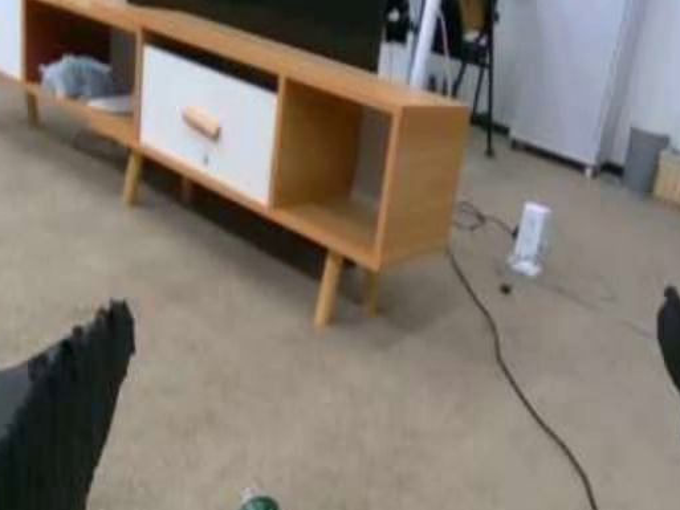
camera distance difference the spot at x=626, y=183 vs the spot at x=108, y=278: 235 cm.
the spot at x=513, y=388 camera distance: 134 cm.
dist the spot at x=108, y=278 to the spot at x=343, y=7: 76 cm.
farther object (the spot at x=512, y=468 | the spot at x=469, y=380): The spot at x=469, y=380.
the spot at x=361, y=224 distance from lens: 145 cm.
